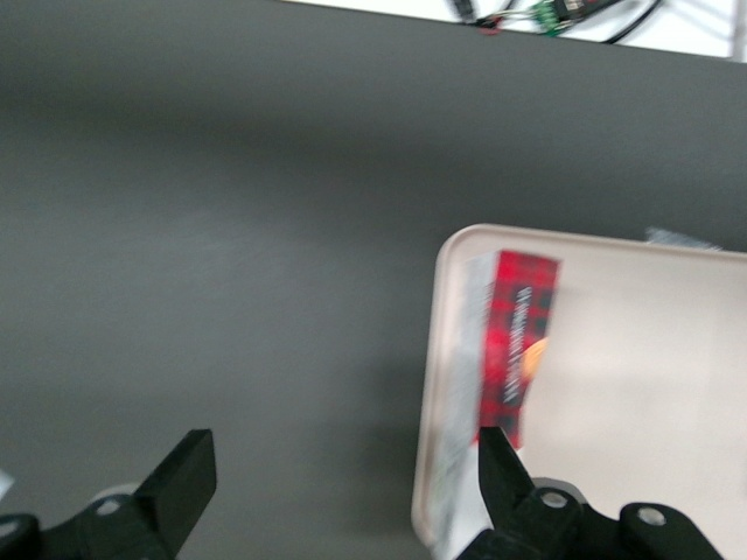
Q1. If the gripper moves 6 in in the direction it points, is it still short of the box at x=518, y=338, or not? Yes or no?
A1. no

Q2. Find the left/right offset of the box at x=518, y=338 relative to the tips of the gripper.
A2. right by 0.095 m

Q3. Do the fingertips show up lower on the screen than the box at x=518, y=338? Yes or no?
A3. yes

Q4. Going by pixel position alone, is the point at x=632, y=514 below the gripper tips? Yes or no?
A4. yes

